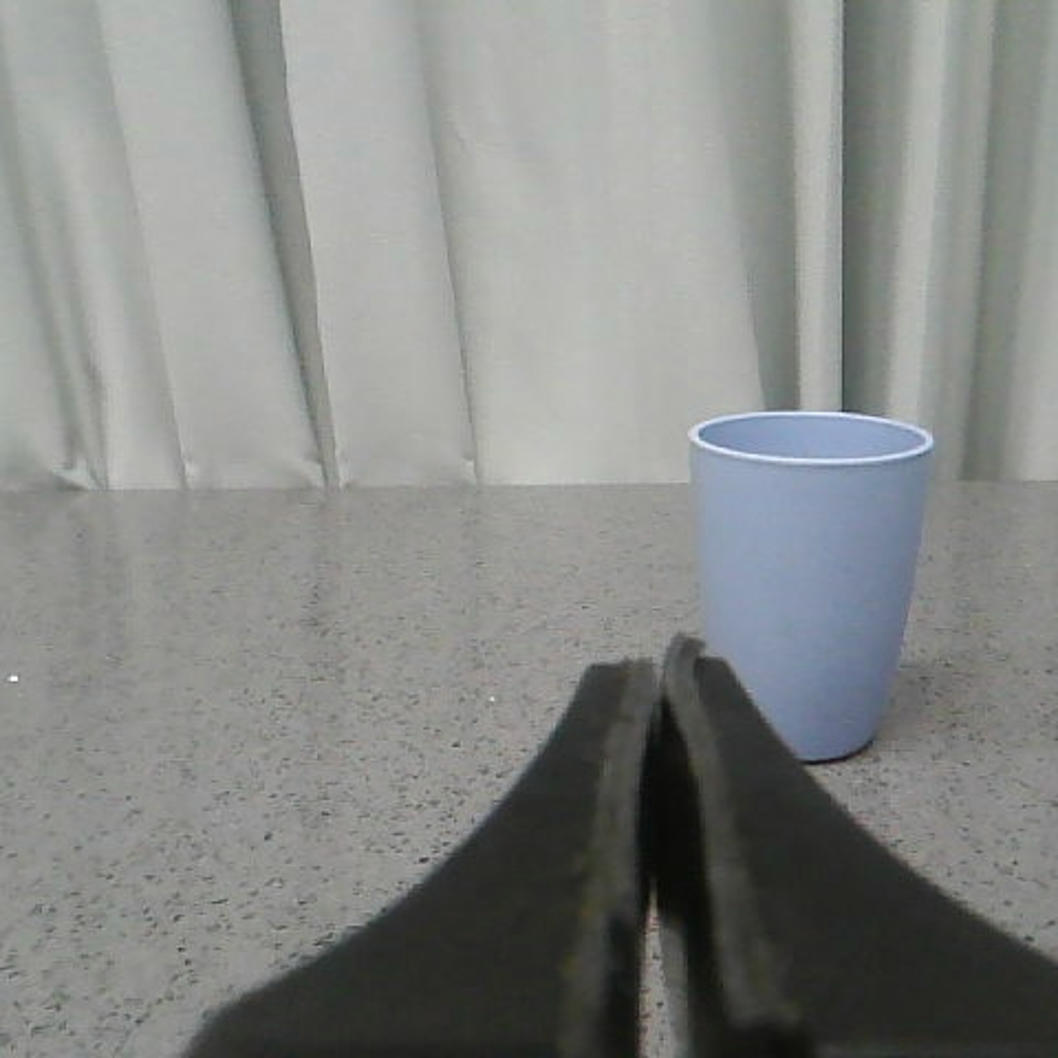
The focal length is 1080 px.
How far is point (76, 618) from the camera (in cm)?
48.0
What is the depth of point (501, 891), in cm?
7.3
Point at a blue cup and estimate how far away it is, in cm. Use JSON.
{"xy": [812, 497], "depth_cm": 31.9}
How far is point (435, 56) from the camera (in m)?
0.640
